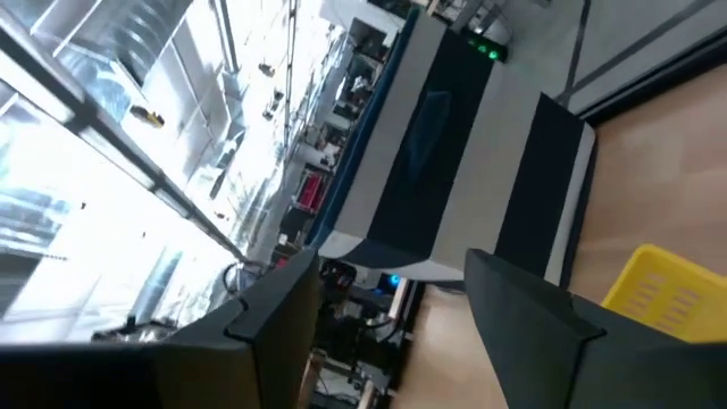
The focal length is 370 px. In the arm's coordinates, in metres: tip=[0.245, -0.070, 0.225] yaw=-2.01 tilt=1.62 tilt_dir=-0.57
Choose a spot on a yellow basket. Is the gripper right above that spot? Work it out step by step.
Yellow basket: pixel (667, 293)
Going straight down, the gripper lands: right of the image
Error right in the image: about 0.005 m (as if seen from straight overhead; perspective puts the point's pixel left of the landing spot)
Error up in the image: about 0.130 m
Image right, in the arm's axes = (cos(yaw), sin(yaw)) = (cos(-2.01), sin(-2.01)) = (-0.425, -0.905)
Image up, in the arm's axes = (-sin(yaw), cos(yaw)) = (0.905, -0.425)
Move = error right * image right + error up * image up = 0.005 * (-0.425, -0.905) + 0.130 * (0.905, -0.425) = (0.116, -0.060) m
New position = tip + move = (0.245, -0.070) + (0.116, -0.060) = (0.361, -0.130) m
Length of the move = sqrt(0.116^2 + (-0.060)^2) = 0.131 m
Lined up (within 0.02 m)? 0.131 >= 0.02, so no
